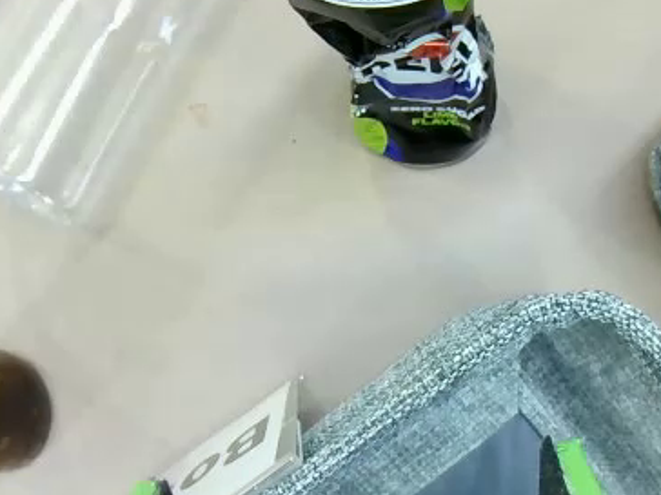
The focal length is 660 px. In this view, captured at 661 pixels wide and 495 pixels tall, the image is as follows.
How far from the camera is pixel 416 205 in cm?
25.4

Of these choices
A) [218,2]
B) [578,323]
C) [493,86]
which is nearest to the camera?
[578,323]

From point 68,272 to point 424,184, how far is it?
156 mm

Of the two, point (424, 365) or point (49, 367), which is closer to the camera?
point (424, 365)

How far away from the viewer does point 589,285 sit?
0.238 m

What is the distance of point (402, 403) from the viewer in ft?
0.556

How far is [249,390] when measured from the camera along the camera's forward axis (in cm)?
25.2

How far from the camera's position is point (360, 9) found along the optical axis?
149 millimetres

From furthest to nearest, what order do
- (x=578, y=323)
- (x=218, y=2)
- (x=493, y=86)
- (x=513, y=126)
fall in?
1. (x=218, y=2)
2. (x=513, y=126)
3. (x=493, y=86)
4. (x=578, y=323)

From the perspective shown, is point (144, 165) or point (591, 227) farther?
point (144, 165)

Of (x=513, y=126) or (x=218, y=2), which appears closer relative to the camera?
(x=513, y=126)

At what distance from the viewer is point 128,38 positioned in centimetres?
28.5

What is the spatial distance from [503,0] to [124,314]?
0.209 meters

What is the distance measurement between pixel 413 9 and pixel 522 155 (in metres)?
0.117

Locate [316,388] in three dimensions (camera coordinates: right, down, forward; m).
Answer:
(-0.005, 0.054, 0.247)

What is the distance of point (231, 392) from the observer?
25.3 cm

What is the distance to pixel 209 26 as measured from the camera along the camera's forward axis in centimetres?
28.2

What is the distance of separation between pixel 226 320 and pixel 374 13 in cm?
14.7

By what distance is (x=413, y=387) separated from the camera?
0.171m

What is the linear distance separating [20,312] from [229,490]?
151 mm

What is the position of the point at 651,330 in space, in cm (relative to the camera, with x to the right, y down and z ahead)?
(8.3, 2.0, 15.6)

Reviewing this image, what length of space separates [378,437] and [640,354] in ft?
0.246

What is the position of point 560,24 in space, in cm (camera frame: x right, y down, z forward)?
(9.7, -9.6, 25.8)
